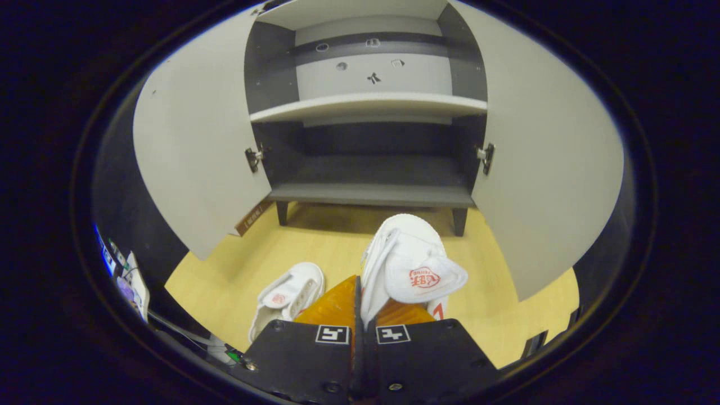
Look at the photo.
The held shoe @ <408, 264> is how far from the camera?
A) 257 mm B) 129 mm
B
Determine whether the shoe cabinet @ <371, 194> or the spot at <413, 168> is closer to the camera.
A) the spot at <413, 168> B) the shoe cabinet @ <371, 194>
B
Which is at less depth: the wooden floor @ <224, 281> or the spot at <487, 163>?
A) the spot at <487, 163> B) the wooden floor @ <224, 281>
A
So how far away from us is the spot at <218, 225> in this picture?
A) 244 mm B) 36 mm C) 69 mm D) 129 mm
A
